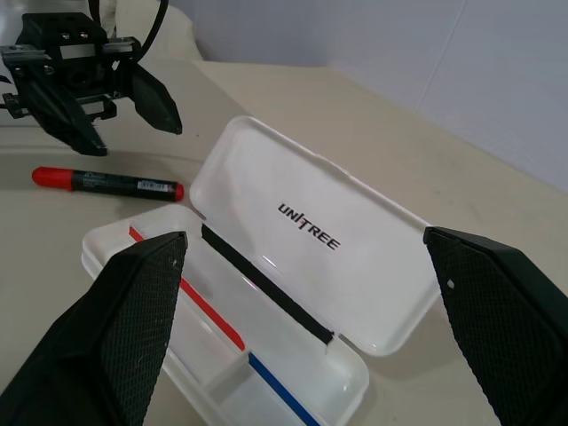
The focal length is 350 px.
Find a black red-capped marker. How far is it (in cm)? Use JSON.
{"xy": [106, 184], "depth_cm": 32.0}
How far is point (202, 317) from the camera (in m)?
0.240
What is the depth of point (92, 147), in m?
0.201
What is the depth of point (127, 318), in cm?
6.4
